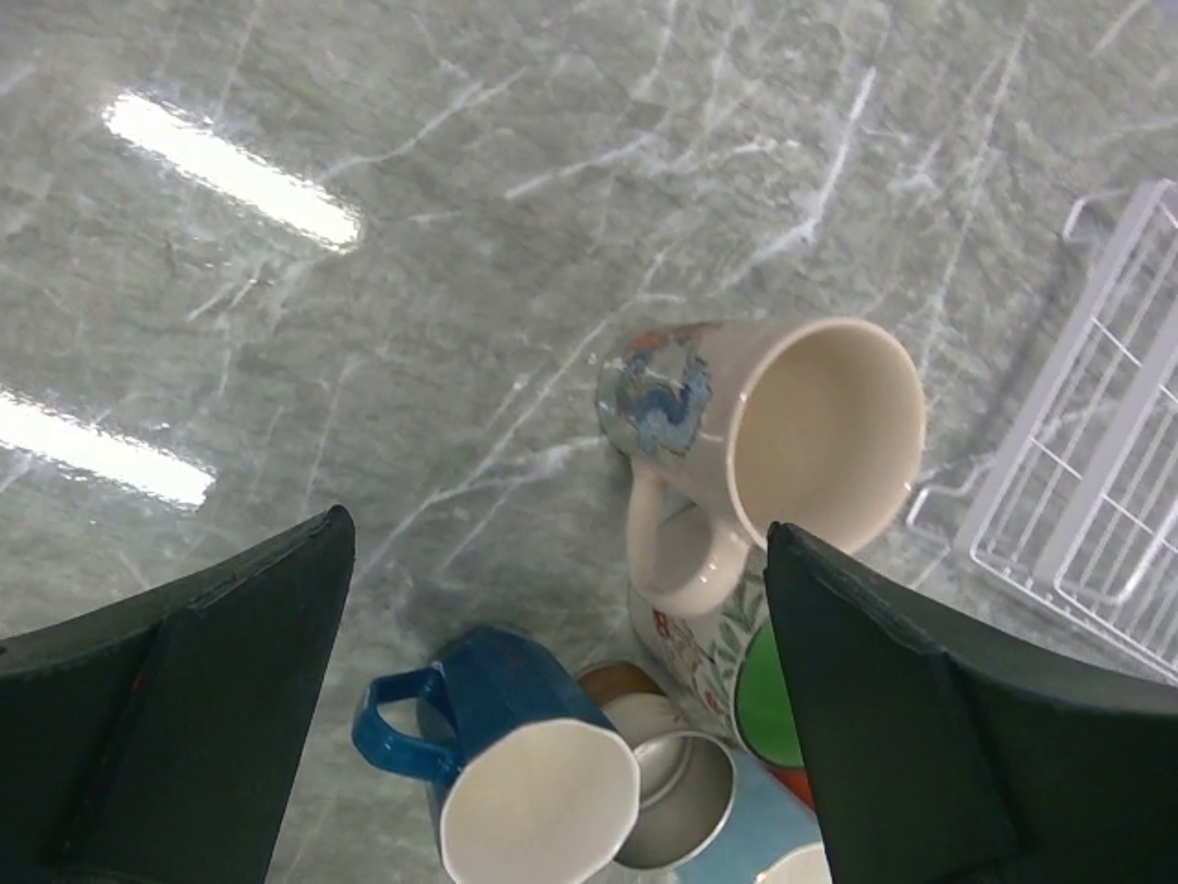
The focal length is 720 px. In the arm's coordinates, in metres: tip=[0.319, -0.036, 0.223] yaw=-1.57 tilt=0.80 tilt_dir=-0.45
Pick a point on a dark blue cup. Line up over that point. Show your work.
Dark blue cup: pixel (497, 756)
Spot straight below the gripper: (395, 411)
Error right in the image ≈ 0.016 m
Error up in the image ≈ -0.119 m
Image right, in the arm's axes = (cos(yaw), sin(yaw)) = (cos(-1.57), sin(-1.57)) = (0.001, -1.000)
Image up, in the arm's axes = (-sin(yaw), cos(yaw)) = (1.000, 0.001)
Move = error right × image right + error up × image up = 0.016 × (0.001, -1.000) + (-0.119) × (1.000, 0.001) = (-0.119, -0.016) m
New position = tip + move = (0.319, -0.036) + (-0.119, -0.016) = (0.200, -0.052) m
Length of the move = √((-0.119)² + (-0.016)²) = 0.120 m
Already lined up (within 0.02 m)? 0.120 ≥ 0.02, so no
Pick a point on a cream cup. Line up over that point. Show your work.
Cream cup: pixel (810, 435)
Spot straight below the gripper: (395, 411)
Error right in the image ≈ 0.164 m
Error up in the image ≈ -0.007 m
Image right, in the arm's axes = (cos(yaw), sin(yaw)) = (cos(-1.57), sin(-1.57)) = (0.001, -1.000)
Image up, in the arm's axes = (-sin(yaw), cos(yaw)) = (1.000, 0.001)
Move = error right × image right + error up × image up = 0.164 × (0.001, -1.000) + (-0.007) × (1.000, 0.001) = (-0.007, -0.164) m
New position = tip + move = (0.319, -0.036) + (-0.007, -0.164) = (0.312, -0.200) m
Length of the move = √((-0.007)² + (-0.164)²) = 0.164 m
Already lined up (within 0.02 m)? 0.164 ≥ 0.02, so no
